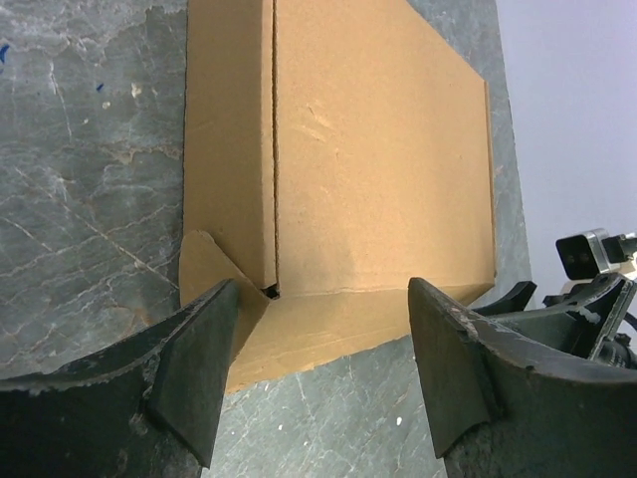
Query: How far from point <404, 126> is point <22, 96>? (Unit: millimeters) Number only.
Result: 183
Query: Point <106, 367> from point <573, 309>, distance? (Unit: millimeters) Number only.
Result: 298
Query: farther from camera: point <573, 309> than point <404, 126>? Reply YES or NO.
Result: YES.
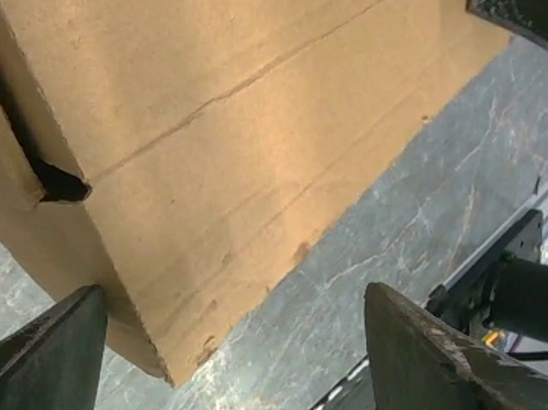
Query: How far from point <389, 203> is point <386, 375>? (Unit: millimeters) Number only.
Result: 261
Query: Point <182, 332> from point <321, 267>, distance? (Unit: millimeters) Number only.
Result: 192
Query: farther from camera: point <321, 267> than point <341, 152>? Reply YES or NO.
Result: YES.
